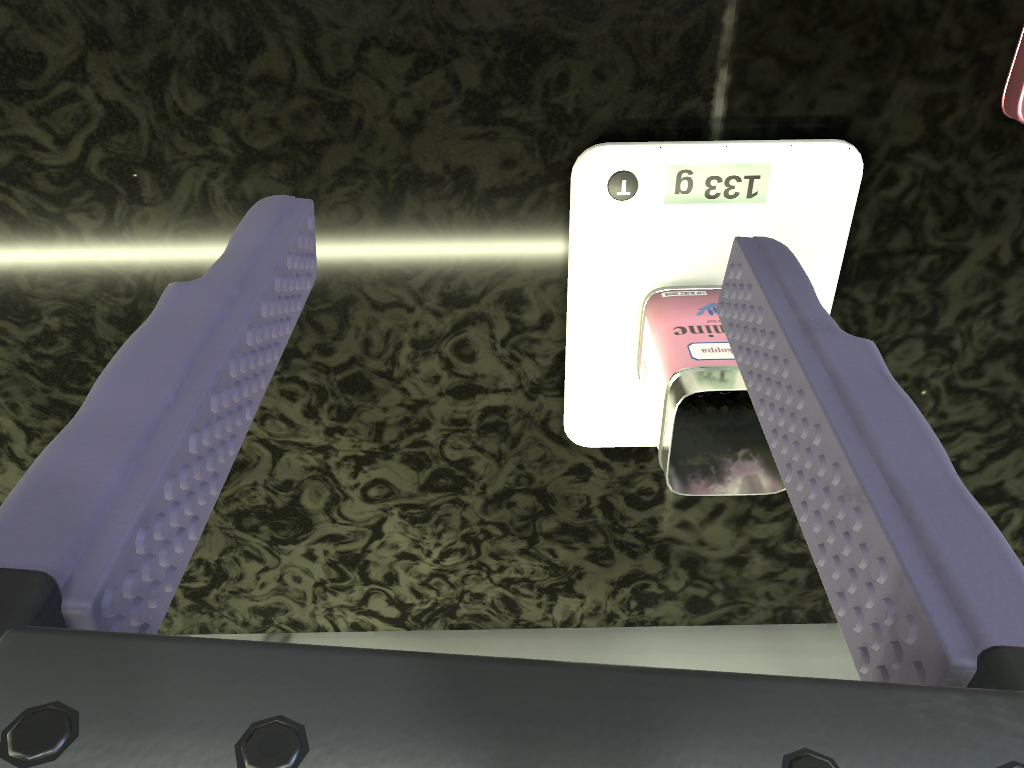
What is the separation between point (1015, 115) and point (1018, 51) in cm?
3.4

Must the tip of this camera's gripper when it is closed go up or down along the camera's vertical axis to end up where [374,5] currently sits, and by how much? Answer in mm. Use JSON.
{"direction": "up", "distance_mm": 177}

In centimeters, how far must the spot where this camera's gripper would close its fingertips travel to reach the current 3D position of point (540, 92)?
34.0

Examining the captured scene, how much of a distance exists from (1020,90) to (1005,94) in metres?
0.015

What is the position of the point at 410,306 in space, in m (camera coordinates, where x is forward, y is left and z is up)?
(0.552, 0.067, 0.051)

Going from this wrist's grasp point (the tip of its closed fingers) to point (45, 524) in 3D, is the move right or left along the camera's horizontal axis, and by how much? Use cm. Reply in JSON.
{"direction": "left", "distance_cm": 4.9}

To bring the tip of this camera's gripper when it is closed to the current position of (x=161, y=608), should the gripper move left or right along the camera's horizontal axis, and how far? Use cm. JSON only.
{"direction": "left", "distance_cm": 4.2}

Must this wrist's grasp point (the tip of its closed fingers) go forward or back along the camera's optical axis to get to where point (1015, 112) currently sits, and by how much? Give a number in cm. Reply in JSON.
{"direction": "forward", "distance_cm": 30.3}

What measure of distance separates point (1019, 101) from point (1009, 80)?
16 millimetres

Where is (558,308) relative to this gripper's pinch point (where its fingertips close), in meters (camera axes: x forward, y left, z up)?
(0.388, -0.029, 0.025)

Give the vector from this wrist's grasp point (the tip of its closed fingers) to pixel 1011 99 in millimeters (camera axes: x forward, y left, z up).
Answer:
(305, -279, 135)

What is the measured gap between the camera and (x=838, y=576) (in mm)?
106

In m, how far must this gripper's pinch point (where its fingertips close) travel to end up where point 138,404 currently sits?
0.085

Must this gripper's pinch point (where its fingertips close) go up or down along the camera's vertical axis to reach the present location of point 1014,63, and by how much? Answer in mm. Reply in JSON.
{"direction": "up", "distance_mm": 153}

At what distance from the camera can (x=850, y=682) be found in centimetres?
6.5

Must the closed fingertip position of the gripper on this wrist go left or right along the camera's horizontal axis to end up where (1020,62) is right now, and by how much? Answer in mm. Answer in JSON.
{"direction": "right", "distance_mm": 278}

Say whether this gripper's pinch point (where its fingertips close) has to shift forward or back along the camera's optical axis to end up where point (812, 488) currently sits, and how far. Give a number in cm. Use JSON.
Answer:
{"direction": "back", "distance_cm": 5.1}

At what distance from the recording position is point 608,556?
0.686m

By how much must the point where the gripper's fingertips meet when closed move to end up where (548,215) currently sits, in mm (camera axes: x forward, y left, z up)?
(351, -21, 79)

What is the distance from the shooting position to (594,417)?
1.913 feet
